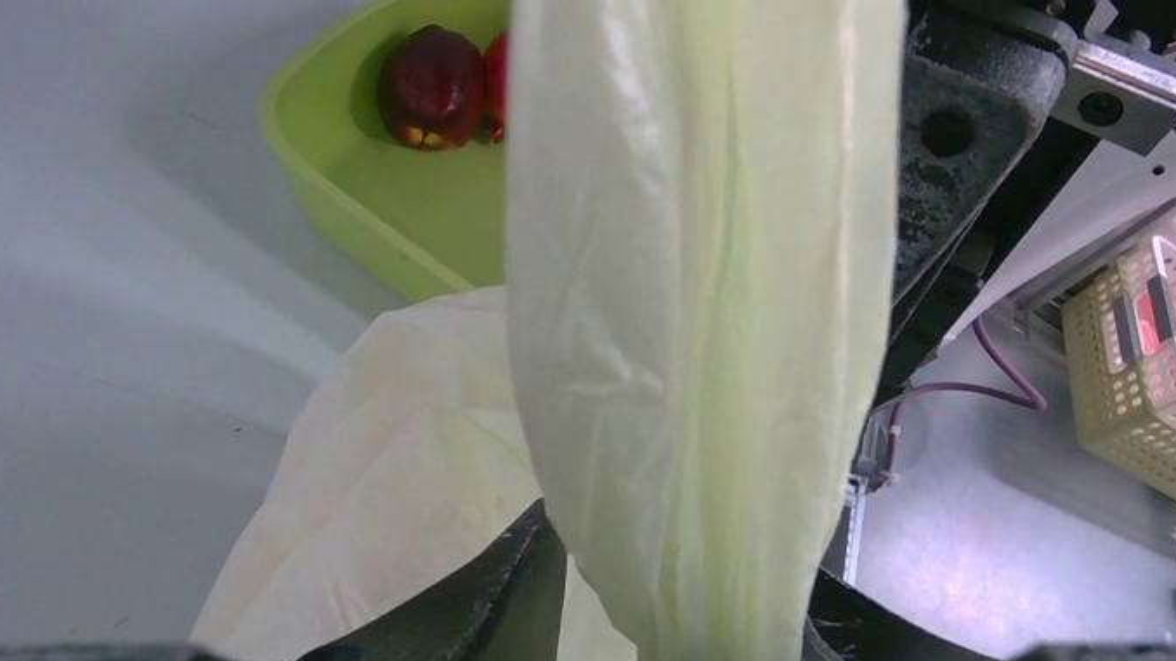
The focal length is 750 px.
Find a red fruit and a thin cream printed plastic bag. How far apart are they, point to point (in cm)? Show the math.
Red fruit: pixel (429, 85), depth ≈ 51.7 cm
Thin cream printed plastic bag: pixel (699, 238), depth ≈ 8.9 cm
Gap in the image plane ≈ 26.3 cm
Depth gap = 51.7 − 8.9 = 42.8 cm
Total distance = √(gap in the image plane² + depth gap²) = √(26.3² + 42.8²) = 50.2 cm
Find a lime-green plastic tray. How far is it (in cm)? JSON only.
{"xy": [405, 203], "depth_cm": 53.7}
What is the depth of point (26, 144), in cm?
44.7
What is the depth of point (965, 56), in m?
0.104
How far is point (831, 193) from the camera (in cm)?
8.9
